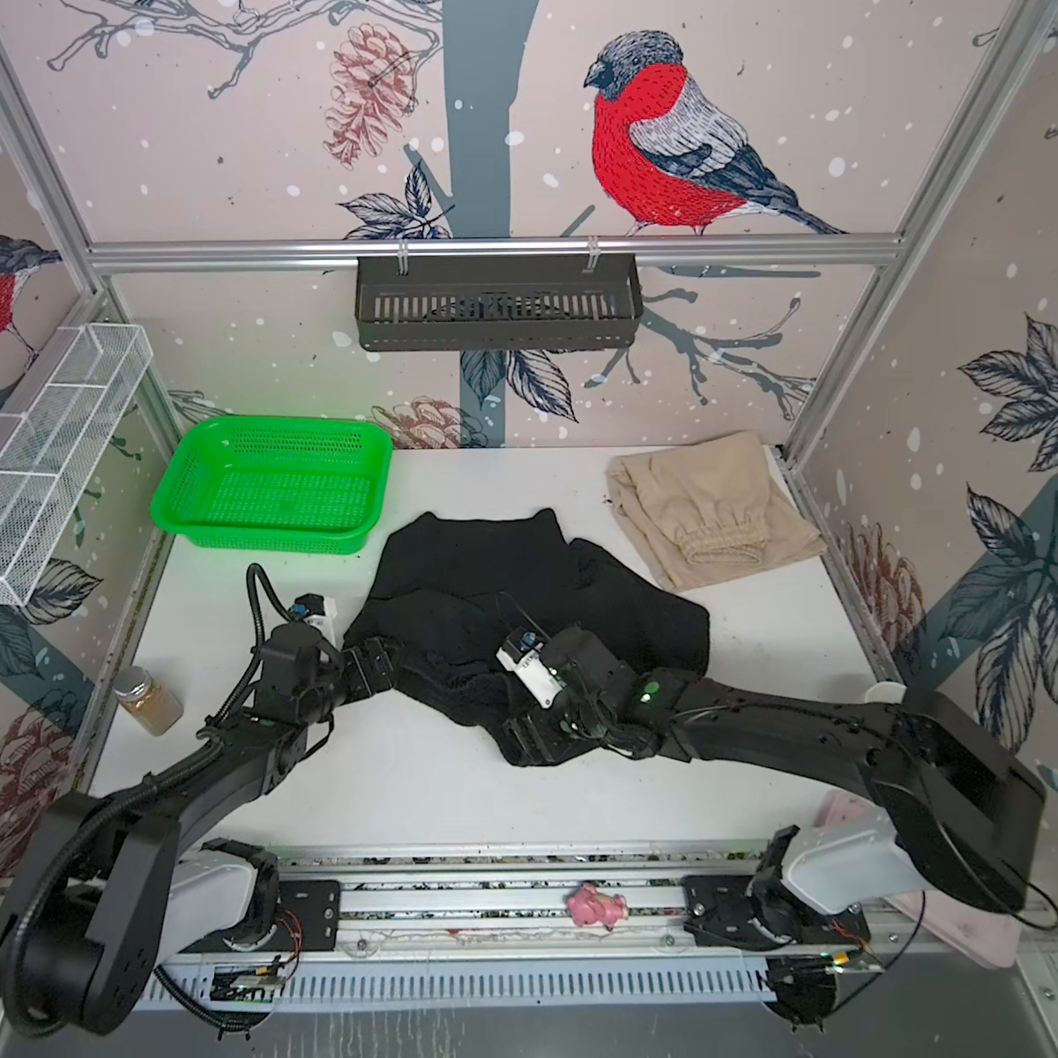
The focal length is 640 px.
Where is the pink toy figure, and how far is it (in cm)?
(588, 907), 72.4 cm
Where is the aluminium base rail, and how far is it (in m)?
(581, 927), 0.737 m
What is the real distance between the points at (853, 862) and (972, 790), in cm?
13.5
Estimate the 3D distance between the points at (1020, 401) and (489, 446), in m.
0.78
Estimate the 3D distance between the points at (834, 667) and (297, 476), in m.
0.94
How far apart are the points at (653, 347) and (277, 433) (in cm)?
68.4
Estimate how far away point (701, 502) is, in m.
1.10
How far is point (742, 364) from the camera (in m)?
1.13
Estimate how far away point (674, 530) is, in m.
1.08
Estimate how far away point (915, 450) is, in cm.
92.8
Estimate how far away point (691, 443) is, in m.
1.21
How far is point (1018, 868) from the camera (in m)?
0.43
